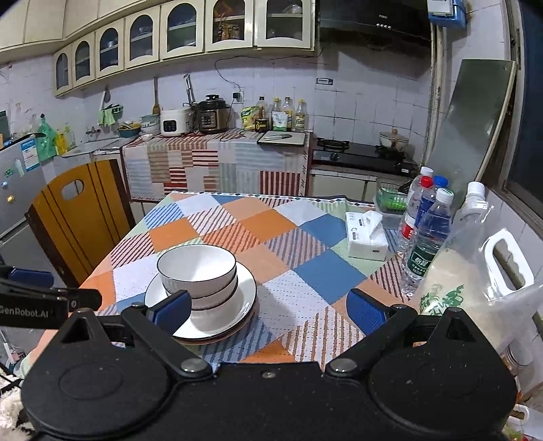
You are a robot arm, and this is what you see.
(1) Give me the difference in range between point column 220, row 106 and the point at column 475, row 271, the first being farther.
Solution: approximately 136.9 centimetres
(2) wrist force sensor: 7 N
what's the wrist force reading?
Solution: 7 N
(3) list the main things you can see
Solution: A table with a patchwork cloth, stacked white bowls and plates, plastic bottles, a plastic bag, a wooden chair, a toaster and wall cabinets.
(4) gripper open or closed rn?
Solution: Open
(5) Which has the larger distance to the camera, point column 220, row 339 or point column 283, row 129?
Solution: point column 283, row 129
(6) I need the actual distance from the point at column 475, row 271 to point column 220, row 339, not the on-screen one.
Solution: approximately 38.6 centimetres
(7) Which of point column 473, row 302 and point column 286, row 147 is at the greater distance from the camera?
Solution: point column 286, row 147
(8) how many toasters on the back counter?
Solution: There is one white toaster.
